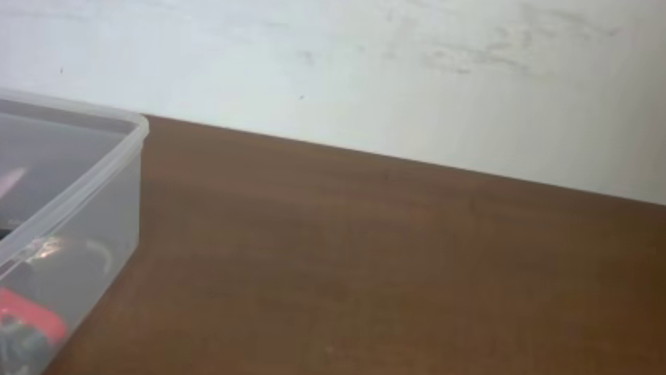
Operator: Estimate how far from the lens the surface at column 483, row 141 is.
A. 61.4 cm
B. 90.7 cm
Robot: A. 61.4 cm
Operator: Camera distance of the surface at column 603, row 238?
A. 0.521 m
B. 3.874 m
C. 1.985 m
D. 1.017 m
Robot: A. 0.521 m
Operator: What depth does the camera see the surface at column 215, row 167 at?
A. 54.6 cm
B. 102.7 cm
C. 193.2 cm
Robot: A. 54.6 cm
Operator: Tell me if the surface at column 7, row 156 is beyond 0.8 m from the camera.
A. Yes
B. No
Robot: B. No
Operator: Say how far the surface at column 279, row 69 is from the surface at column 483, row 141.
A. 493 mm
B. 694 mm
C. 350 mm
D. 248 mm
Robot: D. 248 mm
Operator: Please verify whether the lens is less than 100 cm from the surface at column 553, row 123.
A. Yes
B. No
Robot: A. Yes
